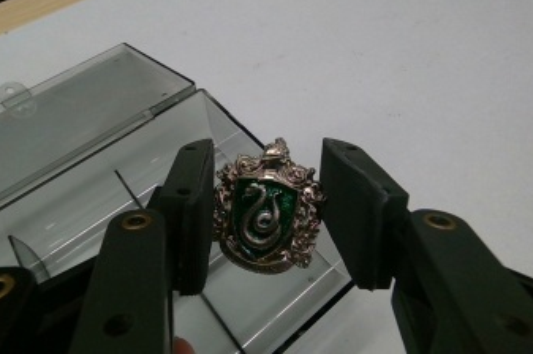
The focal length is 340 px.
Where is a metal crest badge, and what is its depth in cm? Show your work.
Position in the image: (269, 198)
Edges: (216, 201), (320, 208)
Size in the image = sqrt((320 - 216)**2 + (208 - 201)**2) = 104 px
Physical size ~ 2.8 cm
Depth = focal length * physical size / size in the image = 340 * 2.8 / 104 = 9.2 cm
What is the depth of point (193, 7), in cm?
30.5
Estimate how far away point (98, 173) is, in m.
0.21
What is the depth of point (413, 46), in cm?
26.0
